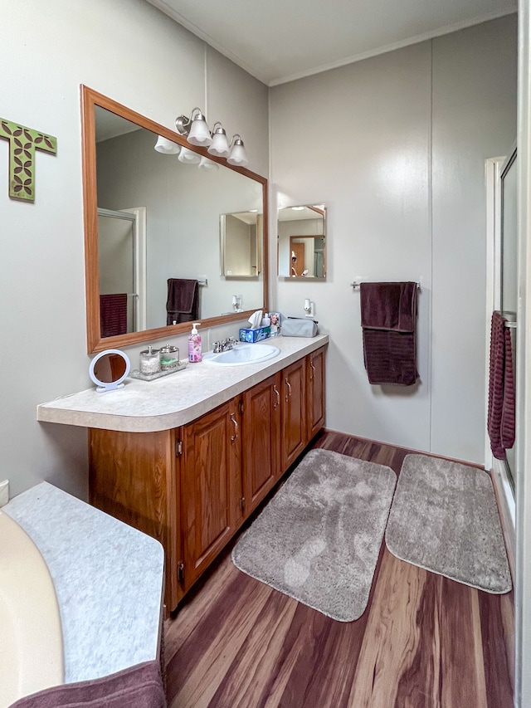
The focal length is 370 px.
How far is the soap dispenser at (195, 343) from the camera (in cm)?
207.0
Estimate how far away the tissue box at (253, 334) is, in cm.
259.6
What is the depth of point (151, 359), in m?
1.75
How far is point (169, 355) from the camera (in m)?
1.89
